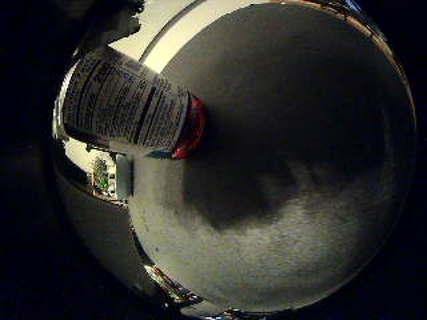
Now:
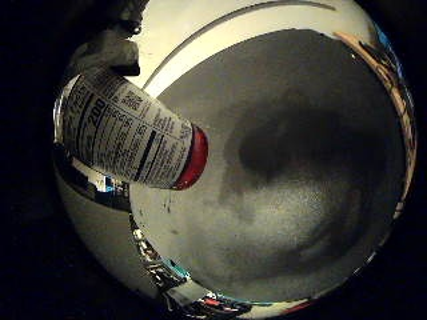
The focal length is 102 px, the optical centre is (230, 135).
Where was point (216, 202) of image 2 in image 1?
[162, 210]
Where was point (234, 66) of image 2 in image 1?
[172, 70]
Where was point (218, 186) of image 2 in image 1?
[159, 192]
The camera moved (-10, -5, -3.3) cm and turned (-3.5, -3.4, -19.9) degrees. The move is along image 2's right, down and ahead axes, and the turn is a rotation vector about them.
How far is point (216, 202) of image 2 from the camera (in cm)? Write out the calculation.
Match in image 1: (162, 210)
Lens distortion: too large to triangulate
Estimated depth ~ 15.4 cm
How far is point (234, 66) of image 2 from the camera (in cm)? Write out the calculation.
Match in image 1: (172, 70)
Lens distortion: too large to triangulate
Estimated depth ~ 29.5 cm
